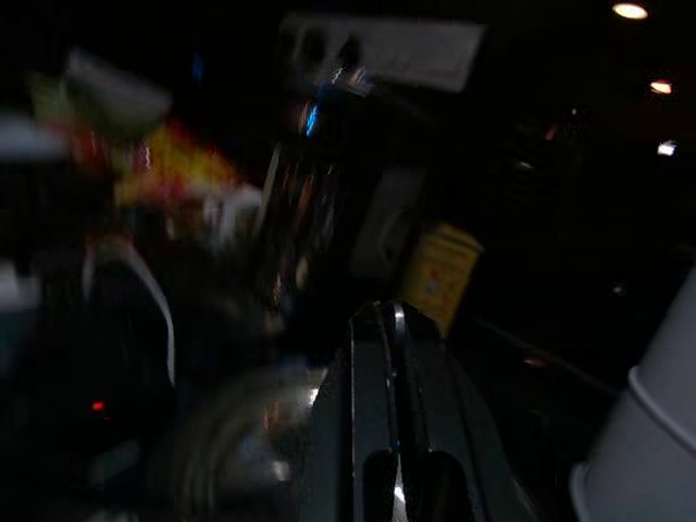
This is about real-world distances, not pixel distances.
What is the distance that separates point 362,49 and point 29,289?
54.7 cm

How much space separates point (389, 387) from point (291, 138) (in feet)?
1.16

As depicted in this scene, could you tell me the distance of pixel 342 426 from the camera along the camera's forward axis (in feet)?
0.24

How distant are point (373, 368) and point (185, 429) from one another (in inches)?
9.45

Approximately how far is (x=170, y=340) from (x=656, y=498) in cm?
34.1

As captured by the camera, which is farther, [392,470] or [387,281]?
[387,281]

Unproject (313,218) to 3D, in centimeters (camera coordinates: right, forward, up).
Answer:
(-3.3, 42.6, 3.6)

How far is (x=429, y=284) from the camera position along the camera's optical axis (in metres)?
0.53

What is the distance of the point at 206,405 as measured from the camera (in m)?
0.30

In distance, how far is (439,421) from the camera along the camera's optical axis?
0.07 metres

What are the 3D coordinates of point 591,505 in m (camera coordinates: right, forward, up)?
(0.150, 0.270, -0.154)

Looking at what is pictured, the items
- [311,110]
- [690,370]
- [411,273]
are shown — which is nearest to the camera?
[690,370]

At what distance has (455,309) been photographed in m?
0.54

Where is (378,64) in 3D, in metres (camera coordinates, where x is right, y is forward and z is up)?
(0.046, 0.646, 0.281)

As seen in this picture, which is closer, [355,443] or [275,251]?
[355,443]

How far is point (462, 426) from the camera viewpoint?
7.3cm

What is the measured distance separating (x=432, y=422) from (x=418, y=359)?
15mm

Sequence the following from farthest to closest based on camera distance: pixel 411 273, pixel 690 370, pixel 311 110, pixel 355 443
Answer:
pixel 411 273 > pixel 311 110 > pixel 690 370 > pixel 355 443

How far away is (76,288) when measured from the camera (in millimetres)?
396

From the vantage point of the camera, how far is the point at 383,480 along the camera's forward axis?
0.07 metres

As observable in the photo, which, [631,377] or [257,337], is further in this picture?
[257,337]

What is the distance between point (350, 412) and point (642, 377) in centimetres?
26.1

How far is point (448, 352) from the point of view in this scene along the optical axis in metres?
0.09
